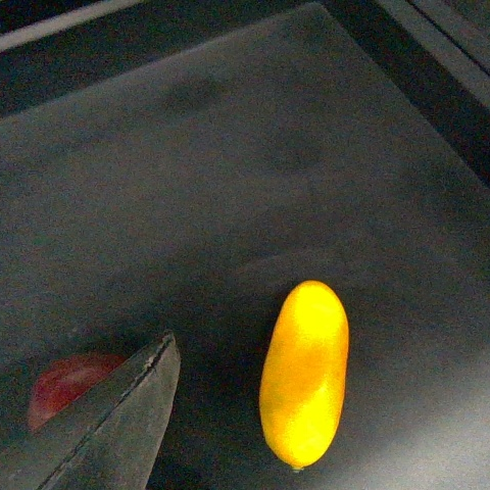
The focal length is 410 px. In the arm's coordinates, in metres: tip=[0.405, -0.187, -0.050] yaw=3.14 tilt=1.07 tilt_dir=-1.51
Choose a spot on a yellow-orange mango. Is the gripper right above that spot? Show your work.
Yellow-orange mango: pixel (303, 373)
Spot straight below the gripper: (346, 439)
Error right in the picture ≈ -0.025 m
Error up in the picture ≈ 0.033 m
Picture right, in the arm's axes = (cos(yaw), sin(yaw)) = (cos(3.14), sin(3.14)) = (-1.000, 0.002)
Picture up, in the arm's axes = (-sin(yaw), cos(yaw)) = (-0.002, -1.000)
Move = error right * picture right + error up * picture up = -0.025 * (-1.000, 0.002) + 0.033 * (-0.002, -1.000) = (0.025, -0.033) m
New position = tip + move = (0.405, -0.187) + (0.025, -0.033) = (0.430, -0.220) m
Length of the move = sqrt(0.025^2 + (-0.033)^2) = 0.041 m
Lined up (within 0.02 m)? 0.041 >= 0.02, so no
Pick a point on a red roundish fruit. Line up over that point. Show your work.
Red roundish fruit: pixel (69, 383)
Spot straight below the gripper: (346, 439)
Error right in the picture ≈ -0.177 m
Error up in the picture ≈ 0.027 m
Picture right, in the arm's axes = (cos(yaw), sin(yaw)) = (cos(3.14), sin(3.14)) = (-1.000, 0.002)
Picture up, in the arm's axes = (-sin(yaw), cos(yaw)) = (-0.002, -1.000)
Move = error right * picture right + error up * picture up = -0.177 * (-1.000, 0.002) + 0.027 * (-0.002, -1.000) = (0.177, -0.027) m
New position = tip + move = (0.405, -0.187) + (0.177, -0.027) = (0.582, -0.214) m
Length of the move = sqrt(0.177^2 + (-0.027)^2) = 0.179 m
Already lined up (within 0.02 m)? 0.179 >= 0.02, so no
